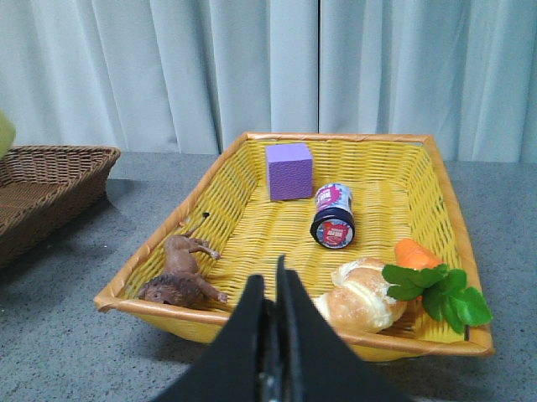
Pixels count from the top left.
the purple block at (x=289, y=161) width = 2.4 inches
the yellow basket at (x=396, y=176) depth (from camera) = 23.9 inches
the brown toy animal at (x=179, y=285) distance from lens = 14.0 inches
